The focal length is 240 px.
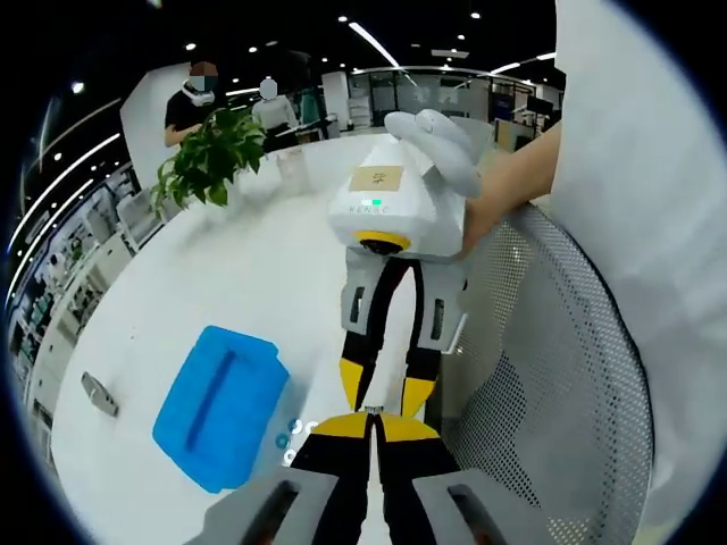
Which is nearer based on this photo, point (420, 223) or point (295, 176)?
point (420, 223)

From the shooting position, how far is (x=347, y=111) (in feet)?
14.206

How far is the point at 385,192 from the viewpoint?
94 mm

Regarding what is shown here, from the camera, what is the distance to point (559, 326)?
149 millimetres

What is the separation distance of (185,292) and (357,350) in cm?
43.5

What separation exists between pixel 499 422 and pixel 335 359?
0.604 ft

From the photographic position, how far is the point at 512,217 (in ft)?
0.705

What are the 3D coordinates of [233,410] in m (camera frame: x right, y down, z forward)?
(-0.164, 0.131, 0.214)

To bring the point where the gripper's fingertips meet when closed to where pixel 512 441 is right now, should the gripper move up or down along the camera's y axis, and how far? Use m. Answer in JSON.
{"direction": "down", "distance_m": 0.062}

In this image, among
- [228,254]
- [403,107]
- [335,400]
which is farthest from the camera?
[403,107]

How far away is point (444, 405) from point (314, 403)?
137 millimetres

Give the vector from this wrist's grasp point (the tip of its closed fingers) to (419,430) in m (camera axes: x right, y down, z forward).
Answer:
(0.013, -0.005, -0.033)

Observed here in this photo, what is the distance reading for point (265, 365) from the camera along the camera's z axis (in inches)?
9.92

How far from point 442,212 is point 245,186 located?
1.002 m

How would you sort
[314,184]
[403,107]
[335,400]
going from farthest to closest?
[403,107]
[314,184]
[335,400]

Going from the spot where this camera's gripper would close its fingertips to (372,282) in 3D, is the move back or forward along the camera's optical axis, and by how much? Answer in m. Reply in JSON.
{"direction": "forward", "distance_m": 0.050}

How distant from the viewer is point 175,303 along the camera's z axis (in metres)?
0.357

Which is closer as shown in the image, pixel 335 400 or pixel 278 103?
pixel 335 400

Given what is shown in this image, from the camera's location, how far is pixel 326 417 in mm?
213

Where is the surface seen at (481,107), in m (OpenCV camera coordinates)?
(2.162, -3.928, 3.466)

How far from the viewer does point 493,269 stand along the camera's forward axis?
0.242 meters

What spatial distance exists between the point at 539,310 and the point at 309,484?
8.13 inches

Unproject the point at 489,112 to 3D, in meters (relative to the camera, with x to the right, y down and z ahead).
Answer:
(2.296, -3.758, 3.433)

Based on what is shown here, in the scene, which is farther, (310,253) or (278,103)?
(278,103)

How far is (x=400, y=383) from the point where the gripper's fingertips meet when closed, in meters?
0.124

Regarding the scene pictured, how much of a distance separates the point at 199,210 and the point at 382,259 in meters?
0.984

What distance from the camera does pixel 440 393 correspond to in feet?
0.790
